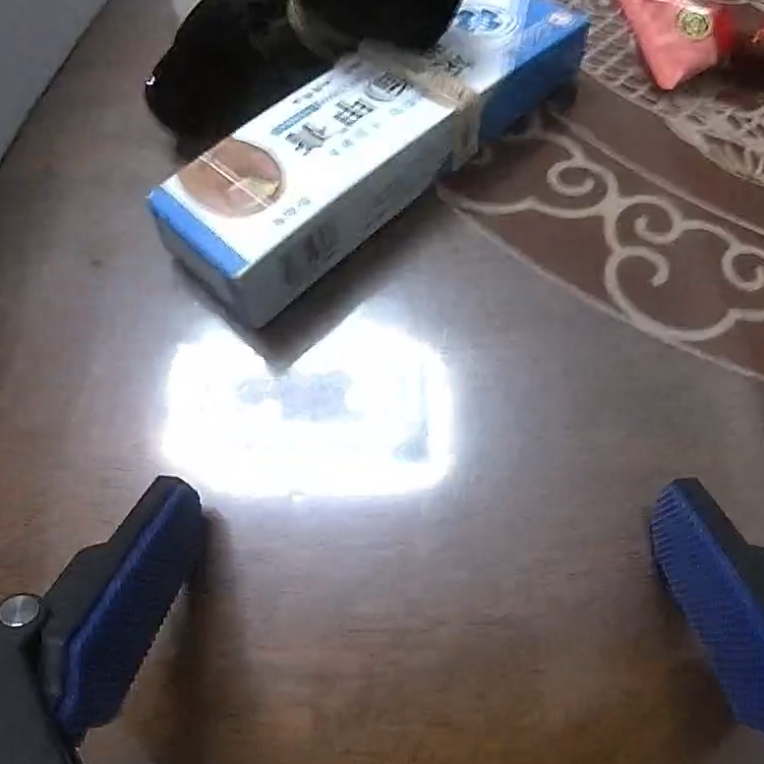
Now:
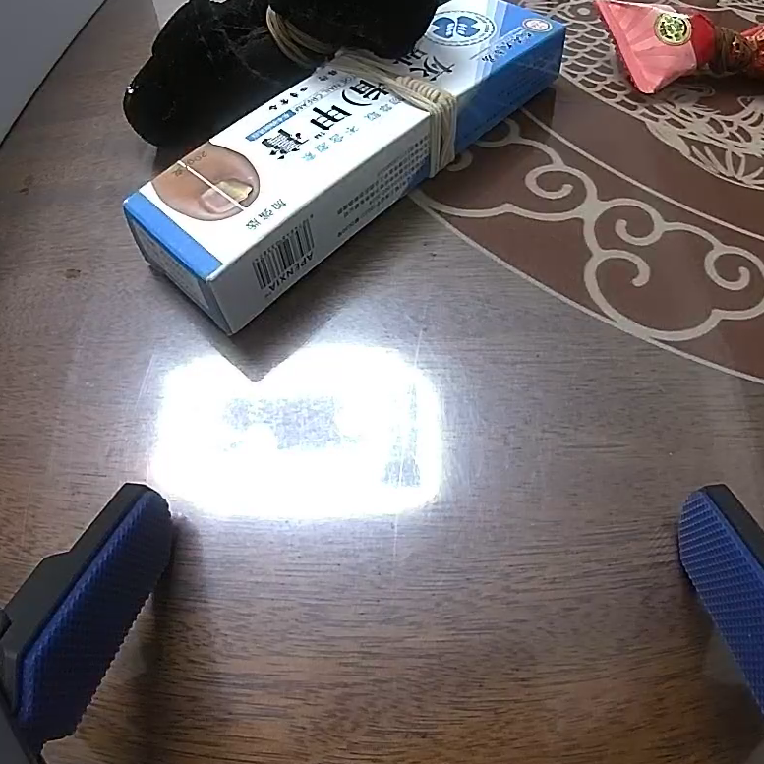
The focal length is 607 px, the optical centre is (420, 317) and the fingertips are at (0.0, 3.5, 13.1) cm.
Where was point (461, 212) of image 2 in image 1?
[484, 208]
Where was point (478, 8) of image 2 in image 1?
[500, 1]
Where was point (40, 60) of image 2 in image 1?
[56, 46]
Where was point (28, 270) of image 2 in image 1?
[50, 260]
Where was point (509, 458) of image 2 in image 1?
[529, 455]
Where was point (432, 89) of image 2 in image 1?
[455, 85]
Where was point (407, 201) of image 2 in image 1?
[430, 195]
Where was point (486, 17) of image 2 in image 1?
[508, 10]
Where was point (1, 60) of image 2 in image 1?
[18, 47]
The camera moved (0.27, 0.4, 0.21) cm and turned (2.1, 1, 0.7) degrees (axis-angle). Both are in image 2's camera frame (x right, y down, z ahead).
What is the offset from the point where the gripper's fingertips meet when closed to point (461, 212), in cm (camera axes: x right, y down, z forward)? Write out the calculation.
Same point in image 1: (484, 208)
Lens distortion: small
With the camera's turn undone = (484, 208) rotated by (-2.1, -1, -0.7) degrees = (472, 230)
Parallax in y = 230 - 212 = 18 px
Pixels from centre = 230 - 317 = -87 px
Depth = (focal length * move down - pixels from centre * move ahead) / parallax = (607 * 0.4 - (-87) * 0.21) / 18 = (242.8 - (-18.27)) / 18 = 261.07 / 18 = 14.5 cm
Right of the camera = (x - centre x) * depth / focal length = (461 - 420) * 14.5 / 607 = 1.0 cm
Down from the camera = (y - centre y) * depth / focal length = (212 - 317) * 14.5 / 607 = -2.5 cm
Offset = (right, down, depth) - fingertips = (1.0, -2.5, 14.5) - (0.0, 3.5, 13.1) = (1.0, -6.0, 1.4) cm
Between the fingers? no
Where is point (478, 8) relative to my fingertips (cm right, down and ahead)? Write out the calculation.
Same point in image 1: (500, 1)
Lens distortion: too large to triangulate
Depth ≈ 16.6 cm
Right of the camera ≈ 1.8 cm
Down from the camera ≈ -9.4 cm
Offset = (right, down, depth) - fingertips = (1.8, -9.4, 16.6) - (0.0, 3.5, 13.1) = (1.8, -12.9, 3.5) cm
Between the fingers? no
